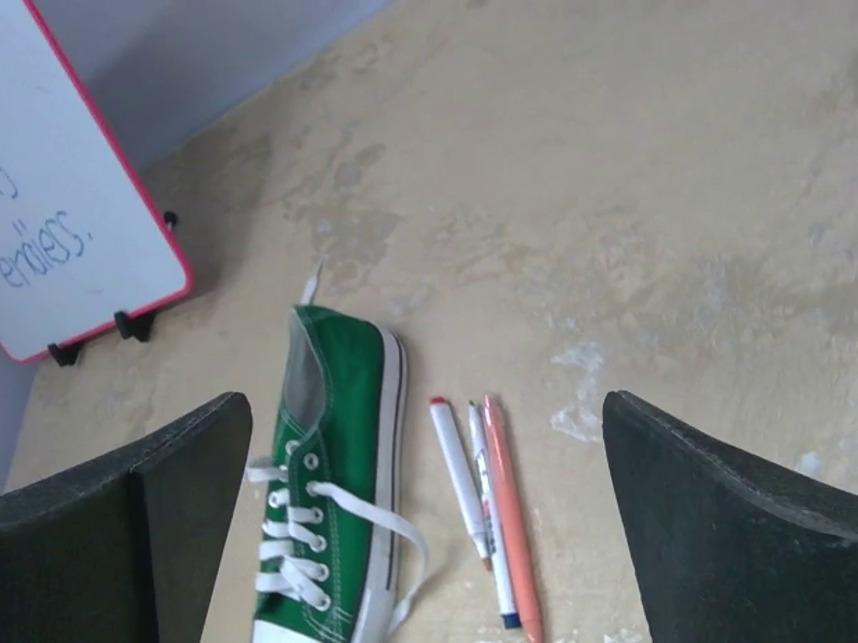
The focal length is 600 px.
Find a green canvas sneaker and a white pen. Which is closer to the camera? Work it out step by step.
Green canvas sneaker: pixel (327, 620), depth ≈ 35.1 cm
White pen: pixel (438, 405), depth ≈ 38.7 cm
Compare the depths: 35.1 < 38.7
Closer: green canvas sneaker
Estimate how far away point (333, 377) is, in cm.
39.4
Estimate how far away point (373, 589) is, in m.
0.356
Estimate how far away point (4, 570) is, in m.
0.064
